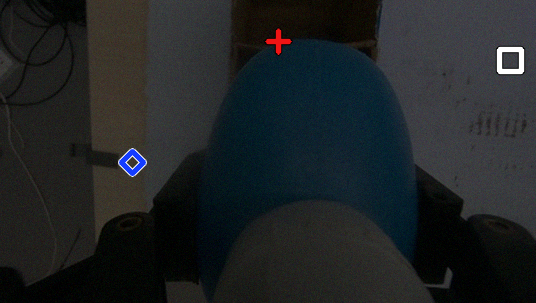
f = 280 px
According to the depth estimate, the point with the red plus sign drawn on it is 35 cm from the camera.
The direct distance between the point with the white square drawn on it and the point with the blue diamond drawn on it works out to 51 cm.
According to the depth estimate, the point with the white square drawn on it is 35 cm from the camera.
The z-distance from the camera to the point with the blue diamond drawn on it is 40 cm.
